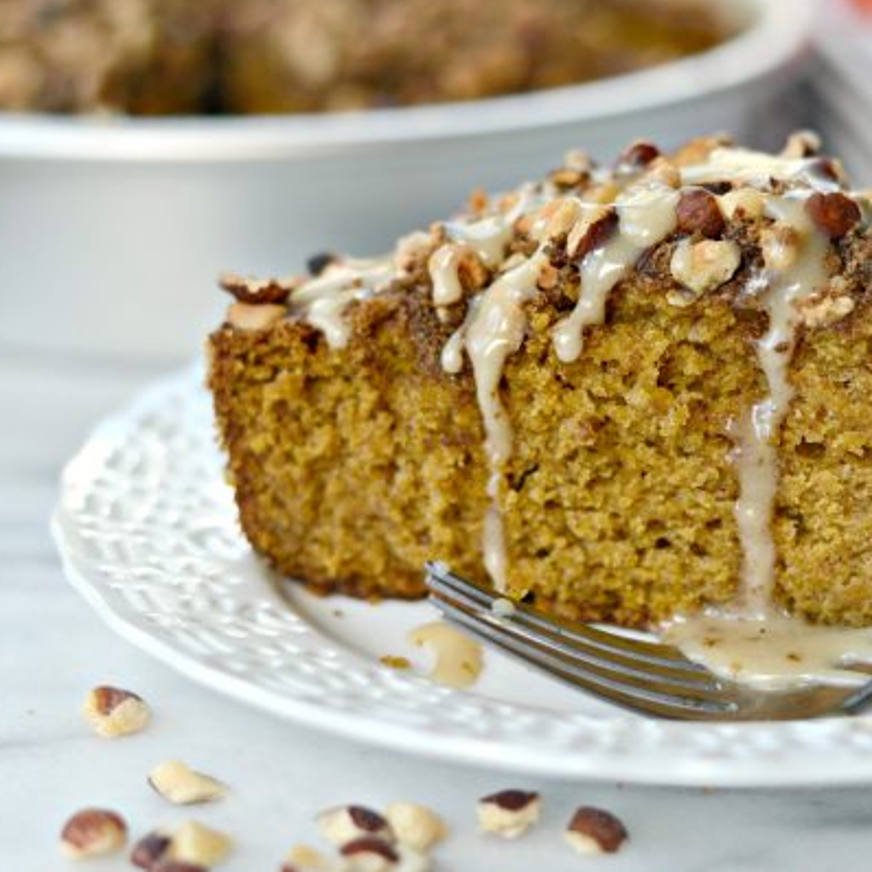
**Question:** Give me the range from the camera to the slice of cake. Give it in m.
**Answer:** 0.37

